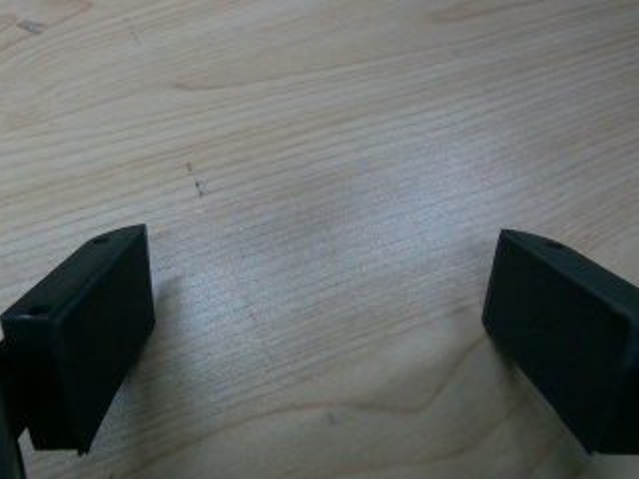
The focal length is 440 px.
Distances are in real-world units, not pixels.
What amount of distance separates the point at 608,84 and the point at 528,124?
3.4cm

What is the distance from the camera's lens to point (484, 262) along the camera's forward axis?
0.113 m

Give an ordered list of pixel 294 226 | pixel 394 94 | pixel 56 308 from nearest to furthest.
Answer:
1. pixel 56 308
2. pixel 294 226
3. pixel 394 94

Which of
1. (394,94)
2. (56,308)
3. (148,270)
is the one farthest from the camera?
(394,94)

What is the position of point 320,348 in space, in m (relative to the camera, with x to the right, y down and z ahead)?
(0.000, 0.025, 0.100)

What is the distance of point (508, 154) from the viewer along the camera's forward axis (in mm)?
129

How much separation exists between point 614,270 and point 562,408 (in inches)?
2.19

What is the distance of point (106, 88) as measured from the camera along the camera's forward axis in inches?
5.07

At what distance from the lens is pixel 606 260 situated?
0.117m

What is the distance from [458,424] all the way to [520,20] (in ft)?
0.448

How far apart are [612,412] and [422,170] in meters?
0.074

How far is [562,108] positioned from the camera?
0.139 metres

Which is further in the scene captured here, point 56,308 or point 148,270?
point 148,270

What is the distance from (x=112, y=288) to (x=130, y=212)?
0.045 meters

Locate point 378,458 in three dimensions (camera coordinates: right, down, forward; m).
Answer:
(0.012, 0.045, 0.091)

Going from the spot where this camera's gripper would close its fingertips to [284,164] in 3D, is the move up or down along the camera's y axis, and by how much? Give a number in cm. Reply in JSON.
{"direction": "up", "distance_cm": 2.9}

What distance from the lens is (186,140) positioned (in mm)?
123

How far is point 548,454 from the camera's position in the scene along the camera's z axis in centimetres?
9.4

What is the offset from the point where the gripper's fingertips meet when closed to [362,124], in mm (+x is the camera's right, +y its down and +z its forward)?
(13, -42, 16)

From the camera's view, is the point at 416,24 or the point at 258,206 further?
the point at 416,24

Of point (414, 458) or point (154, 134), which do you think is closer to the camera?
point (414, 458)

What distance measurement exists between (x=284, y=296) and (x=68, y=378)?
53 mm

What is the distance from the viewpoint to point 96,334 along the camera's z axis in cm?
6.6

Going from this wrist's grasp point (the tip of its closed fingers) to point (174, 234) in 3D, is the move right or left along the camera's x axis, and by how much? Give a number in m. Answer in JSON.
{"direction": "left", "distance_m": 0.036}

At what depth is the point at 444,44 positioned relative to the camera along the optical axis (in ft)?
0.486

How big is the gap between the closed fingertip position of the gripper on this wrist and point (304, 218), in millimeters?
13

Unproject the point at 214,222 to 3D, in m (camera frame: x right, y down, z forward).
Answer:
(-0.028, -0.004, 0.112)
